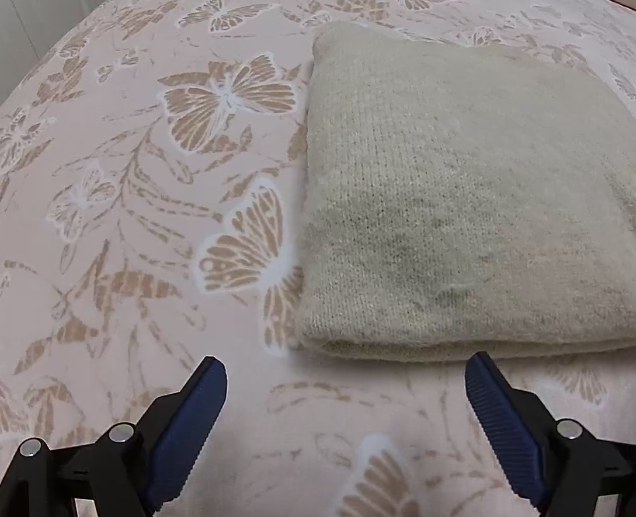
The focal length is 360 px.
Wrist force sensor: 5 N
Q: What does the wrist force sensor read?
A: 5 N
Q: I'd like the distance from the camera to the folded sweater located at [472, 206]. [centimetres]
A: 14.6 centimeters
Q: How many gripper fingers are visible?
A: Two gripper fingers are visible.
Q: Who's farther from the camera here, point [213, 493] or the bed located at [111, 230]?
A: the bed located at [111, 230]
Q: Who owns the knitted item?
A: The photo can't show who owns it.
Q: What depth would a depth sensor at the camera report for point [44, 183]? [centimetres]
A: 24.6 centimeters
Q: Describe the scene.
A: A folded, pale beige-green knitted item lies on a light pink fabric surface patterned with tan and white butterflies and leaves. Two dark gripper fingers with ribbed blue pads reach in from the bottom corners. A pale panelled surface shows at the top left.
